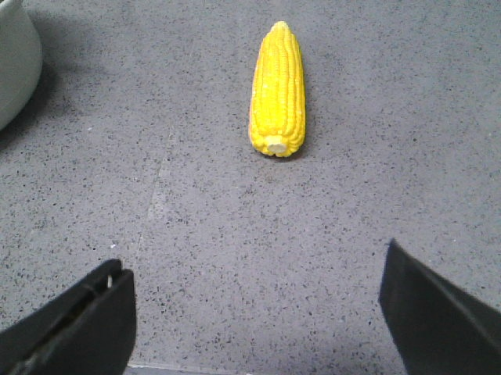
* **left/right shift for the corn at column 278, row 90:** 2.2 centimetres right.
* **remaining stroke from the gripper tips to the corn at column 278, row 90:** 25.8 centimetres.
